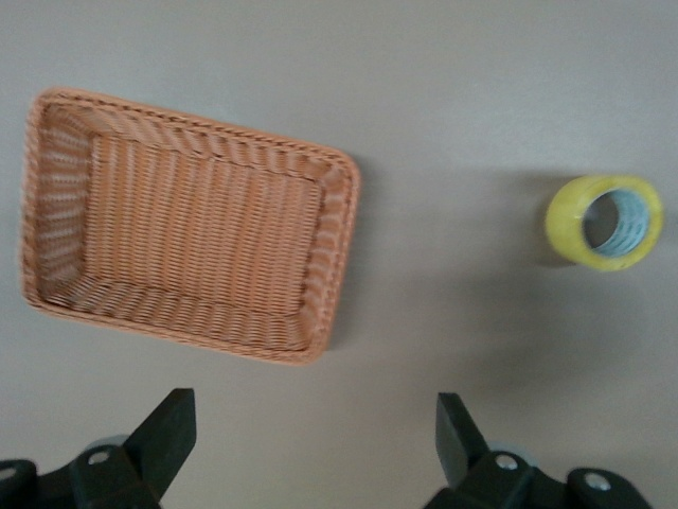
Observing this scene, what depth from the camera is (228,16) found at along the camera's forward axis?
0.455m

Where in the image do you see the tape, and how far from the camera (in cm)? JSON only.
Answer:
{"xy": [566, 228], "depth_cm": 47.7}

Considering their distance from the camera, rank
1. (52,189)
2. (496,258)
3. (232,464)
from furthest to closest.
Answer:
(232,464) → (496,258) → (52,189)

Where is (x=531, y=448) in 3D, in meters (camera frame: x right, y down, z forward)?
(0.265, 0.265, 0.572)

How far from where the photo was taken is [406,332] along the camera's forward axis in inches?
21.04

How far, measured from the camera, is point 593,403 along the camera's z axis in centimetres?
56.3

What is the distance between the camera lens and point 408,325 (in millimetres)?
533

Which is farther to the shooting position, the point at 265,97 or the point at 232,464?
the point at 232,464

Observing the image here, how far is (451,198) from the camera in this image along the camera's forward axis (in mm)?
503

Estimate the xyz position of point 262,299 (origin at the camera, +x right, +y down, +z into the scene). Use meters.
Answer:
(-0.101, 0.051, 0.517)

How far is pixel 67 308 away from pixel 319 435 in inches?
13.79

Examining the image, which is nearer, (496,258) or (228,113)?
(228,113)

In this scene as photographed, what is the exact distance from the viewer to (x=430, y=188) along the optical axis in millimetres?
499

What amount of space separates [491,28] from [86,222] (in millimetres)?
528

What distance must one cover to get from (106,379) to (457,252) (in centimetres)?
48.5

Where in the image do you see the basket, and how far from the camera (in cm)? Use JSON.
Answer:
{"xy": [341, 265], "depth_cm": 44.7}

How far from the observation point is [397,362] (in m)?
0.542

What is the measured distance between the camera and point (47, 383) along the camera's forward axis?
0.536 metres

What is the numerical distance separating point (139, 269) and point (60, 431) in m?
0.257
